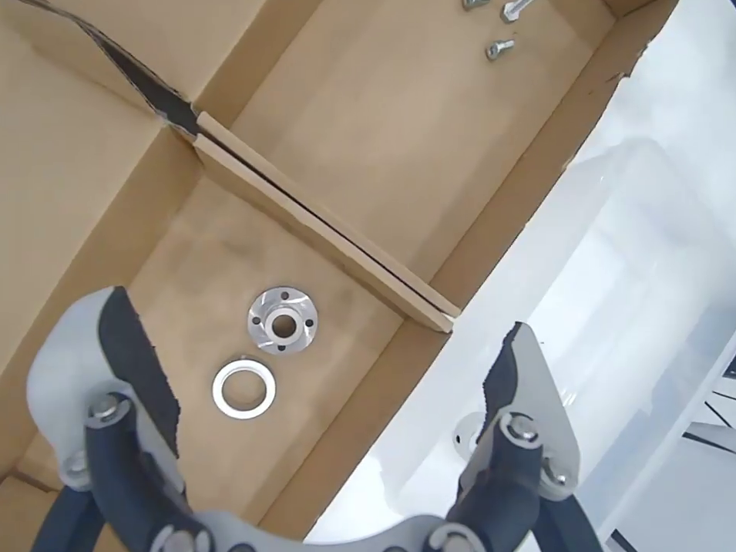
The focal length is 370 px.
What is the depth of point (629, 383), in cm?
36.4
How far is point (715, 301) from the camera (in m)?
0.302
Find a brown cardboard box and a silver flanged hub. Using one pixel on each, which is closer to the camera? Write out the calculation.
Brown cardboard box: at (197, 104), depth ≈ 20.9 cm
Silver flanged hub: at (283, 318), depth ≈ 28.8 cm
Depths: 20.9 < 28.8
Answer: brown cardboard box
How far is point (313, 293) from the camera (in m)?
0.301
